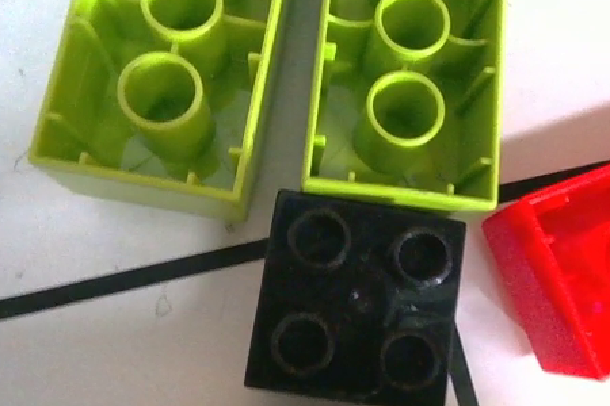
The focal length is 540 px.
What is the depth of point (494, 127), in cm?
8.8
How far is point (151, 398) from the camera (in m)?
0.097
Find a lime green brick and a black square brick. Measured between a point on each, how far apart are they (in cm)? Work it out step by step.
Lime green brick: at (407, 88), depth ≈ 9.2 cm
Black square brick: at (361, 275), depth ≈ 8.4 cm
Offset in the image plane ≈ 3.3 cm
Depth offset = 9.2 - 8.4 = 0.8 cm
Distance = √(offset in the image plane² + depth offset²) = √(3.3² + 0.8²) = 3.4 cm
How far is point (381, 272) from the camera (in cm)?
8.4
